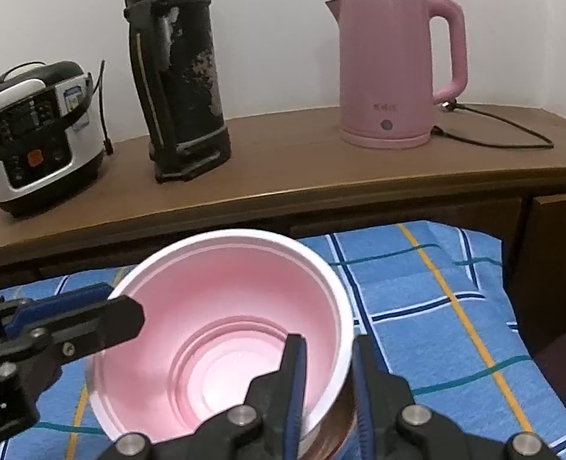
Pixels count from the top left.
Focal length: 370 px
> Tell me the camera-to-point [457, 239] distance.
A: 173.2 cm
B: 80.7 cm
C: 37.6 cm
C
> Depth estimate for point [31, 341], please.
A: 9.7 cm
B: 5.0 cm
A
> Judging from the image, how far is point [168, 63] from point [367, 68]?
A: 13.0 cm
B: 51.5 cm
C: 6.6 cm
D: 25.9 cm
D
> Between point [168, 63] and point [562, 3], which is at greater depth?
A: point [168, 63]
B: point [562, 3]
B
